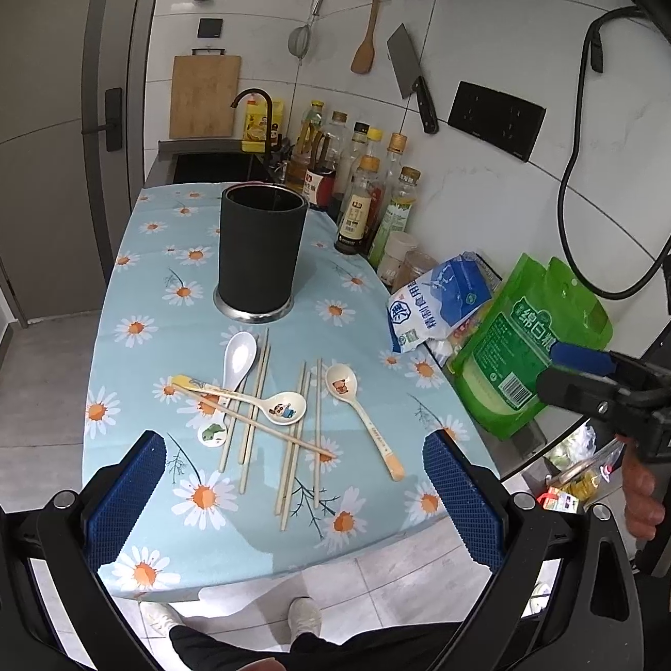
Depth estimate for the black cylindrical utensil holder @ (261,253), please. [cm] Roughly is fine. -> 37 cm.
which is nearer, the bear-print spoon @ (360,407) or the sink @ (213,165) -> The bear-print spoon.
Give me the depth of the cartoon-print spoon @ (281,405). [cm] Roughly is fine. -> 35 cm.
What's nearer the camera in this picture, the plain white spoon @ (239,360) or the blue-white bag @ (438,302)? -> The plain white spoon.
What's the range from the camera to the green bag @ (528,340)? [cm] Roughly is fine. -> 31 cm.
